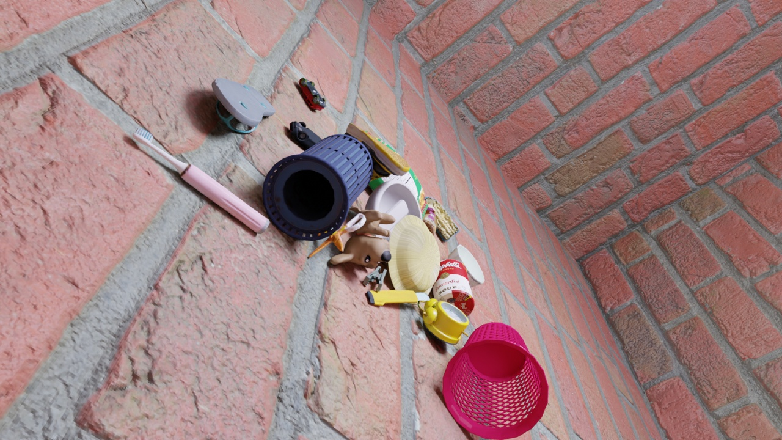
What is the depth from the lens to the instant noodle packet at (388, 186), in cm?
137.0
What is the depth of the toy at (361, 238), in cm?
100.6
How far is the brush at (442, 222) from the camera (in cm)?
158.2
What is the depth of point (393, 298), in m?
1.065
